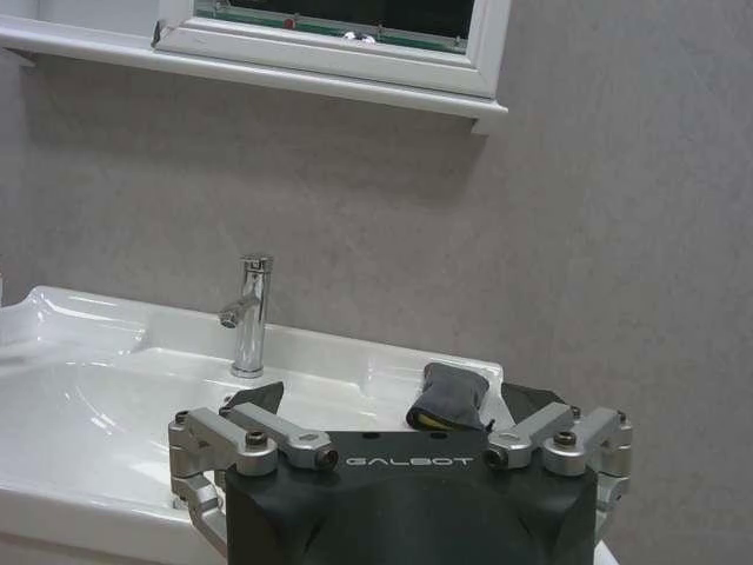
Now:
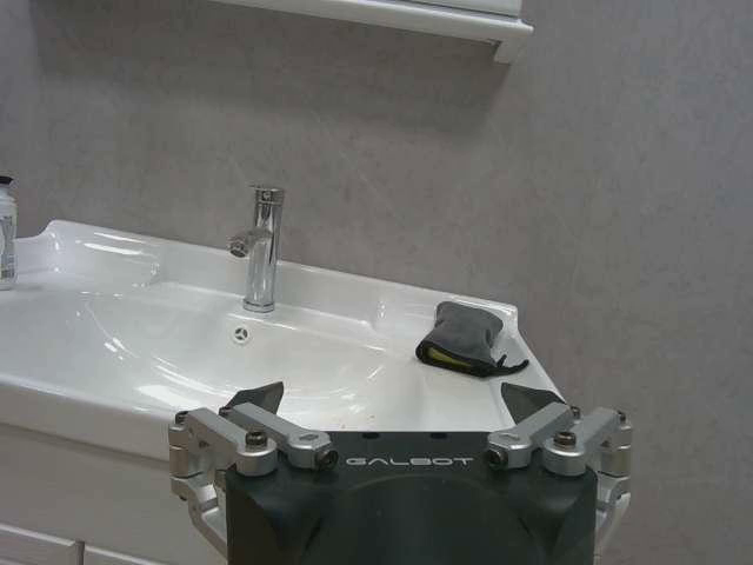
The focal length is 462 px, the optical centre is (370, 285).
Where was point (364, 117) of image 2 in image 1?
[349, 185]
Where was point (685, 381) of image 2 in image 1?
[666, 434]
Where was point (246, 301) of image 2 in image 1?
[235, 367]
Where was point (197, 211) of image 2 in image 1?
[184, 276]
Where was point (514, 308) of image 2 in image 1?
[499, 367]
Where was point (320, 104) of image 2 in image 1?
[307, 172]
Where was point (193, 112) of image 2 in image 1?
[181, 180]
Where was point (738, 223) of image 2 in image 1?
[704, 281]
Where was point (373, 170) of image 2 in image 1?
[359, 235]
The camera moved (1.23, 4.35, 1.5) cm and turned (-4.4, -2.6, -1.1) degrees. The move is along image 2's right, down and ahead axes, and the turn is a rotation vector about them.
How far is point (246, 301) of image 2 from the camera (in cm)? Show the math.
Same point in image 1: (235, 367)
Lens distortion: small
With the camera's turn undone = (235, 367) rotated by (4.4, 2.6, 1.1) degrees = (258, 328)
Disparity in y = 328 − 301 = 27 px
Pixels from centre = 328 − 285 = 43 px
Depth = (focal length × move down − pixels from centre × move ahead) ÷ disparity = (462 × 4.35 − 43 × 1.5) ÷ 27 = (2009.7 − 64.5) ÷ 27 = 1945.2 ÷ 27 = 72.0 cm
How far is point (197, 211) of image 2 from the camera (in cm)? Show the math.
Same point in image 1: (184, 276)
Lens distortion: small
With the camera's turn undone = (184, 276) rotated by (4.4, 2.6, 1.1) degrees = (208, 238)
Disparity in y = 238 − 211 = 27 px
Pixels from centre = 238 − 285 = -47 px
Depth = (focal length × move down − pixels from centre × move ahead) ÷ disparity = (462 × 4.35 − (-47) × 1.5) ÷ 27 = (2009.7 − (-70.5)) ÷ 27 = 2080.2 ÷ 27 = 77.0 cm
